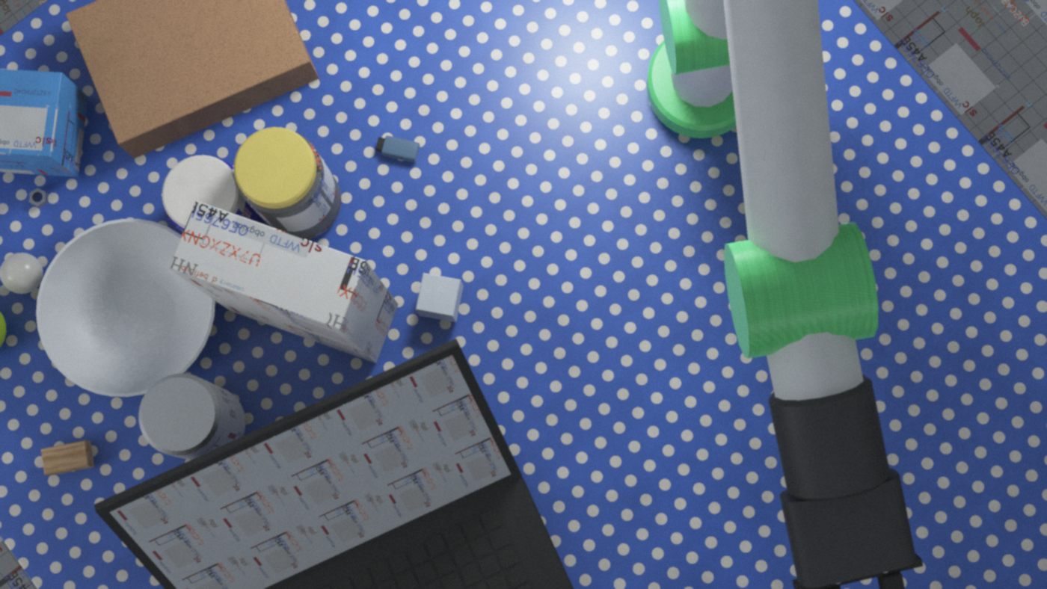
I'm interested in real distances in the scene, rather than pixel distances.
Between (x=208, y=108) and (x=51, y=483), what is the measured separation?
15.43 inches

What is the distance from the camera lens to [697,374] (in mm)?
1447

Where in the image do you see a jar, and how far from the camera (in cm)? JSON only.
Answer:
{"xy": [287, 182], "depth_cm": 134.8}

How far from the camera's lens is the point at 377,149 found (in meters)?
1.487

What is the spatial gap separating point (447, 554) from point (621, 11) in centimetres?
56.1

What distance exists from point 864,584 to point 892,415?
161 mm

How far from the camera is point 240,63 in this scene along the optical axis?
146.1 centimetres

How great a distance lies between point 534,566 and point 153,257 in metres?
0.475

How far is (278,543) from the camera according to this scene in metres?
1.372

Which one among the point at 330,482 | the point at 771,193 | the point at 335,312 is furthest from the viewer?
the point at 330,482

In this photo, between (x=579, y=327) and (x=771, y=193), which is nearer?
(x=771, y=193)

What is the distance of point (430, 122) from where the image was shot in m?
1.500

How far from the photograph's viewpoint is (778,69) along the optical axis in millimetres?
990

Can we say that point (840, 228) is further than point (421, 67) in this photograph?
No

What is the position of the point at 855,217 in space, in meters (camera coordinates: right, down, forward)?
(0.323, -0.075, 1.466)

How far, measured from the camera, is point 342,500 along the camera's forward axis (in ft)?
4.464

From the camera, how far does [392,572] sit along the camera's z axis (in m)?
1.415

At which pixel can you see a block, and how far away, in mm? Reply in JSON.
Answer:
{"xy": [439, 297], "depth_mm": 1432}

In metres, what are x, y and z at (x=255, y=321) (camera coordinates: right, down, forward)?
(-0.261, 0.027, 1.473)
